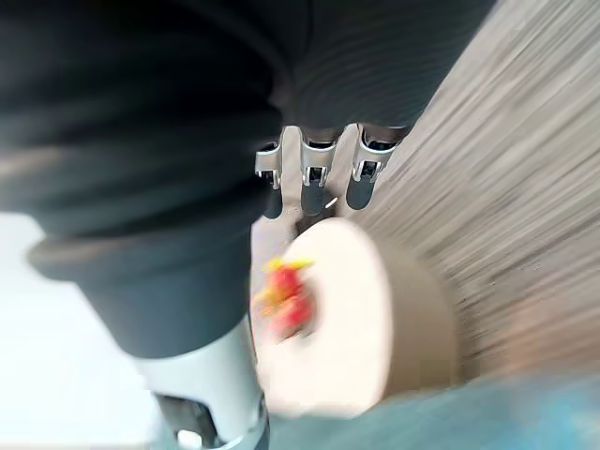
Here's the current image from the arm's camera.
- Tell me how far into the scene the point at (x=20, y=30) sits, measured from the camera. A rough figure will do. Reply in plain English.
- The distance between the lens and the point at (x=20, y=30) is 3 centimeters.
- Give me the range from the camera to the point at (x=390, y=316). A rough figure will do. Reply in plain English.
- The camera is separated from the point at (x=390, y=316) by 55 centimeters.
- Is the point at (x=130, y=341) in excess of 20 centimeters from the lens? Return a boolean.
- False
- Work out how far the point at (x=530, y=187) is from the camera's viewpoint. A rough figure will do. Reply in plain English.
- Relative to the camera, the point at (x=530, y=187) sits at a depth of 65 centimeters.
